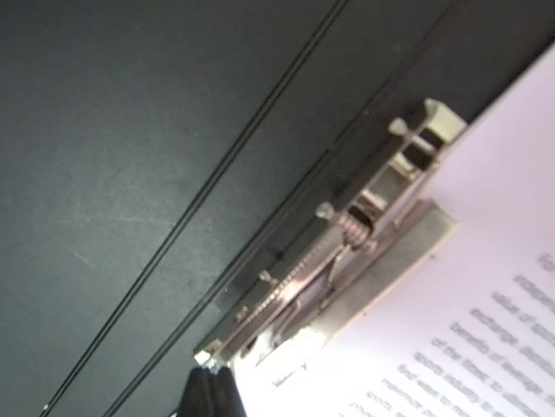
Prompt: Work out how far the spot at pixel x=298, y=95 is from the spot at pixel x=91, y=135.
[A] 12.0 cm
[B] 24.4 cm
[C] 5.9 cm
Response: [C]

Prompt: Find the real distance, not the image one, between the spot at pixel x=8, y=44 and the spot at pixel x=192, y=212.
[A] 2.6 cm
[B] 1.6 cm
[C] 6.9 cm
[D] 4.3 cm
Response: [C]

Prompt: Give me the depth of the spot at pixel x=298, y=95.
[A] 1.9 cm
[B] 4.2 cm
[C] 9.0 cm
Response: [C]

